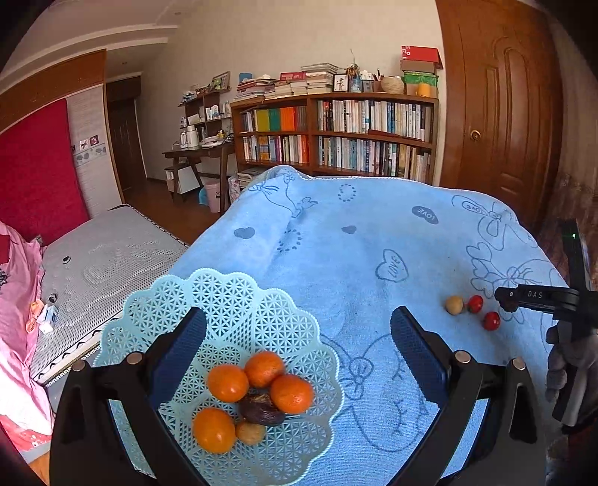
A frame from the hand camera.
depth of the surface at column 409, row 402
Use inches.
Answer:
Looks like 7 in.
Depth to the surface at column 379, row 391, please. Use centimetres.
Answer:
19 cm from the camera.
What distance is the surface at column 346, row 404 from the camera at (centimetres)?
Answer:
Maybe 18 cm.
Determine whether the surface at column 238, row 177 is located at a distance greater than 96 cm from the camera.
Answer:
yes
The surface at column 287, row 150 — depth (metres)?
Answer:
Approximately 1.68 m.
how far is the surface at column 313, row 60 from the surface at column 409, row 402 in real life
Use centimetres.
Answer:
I'd say 192 cm.
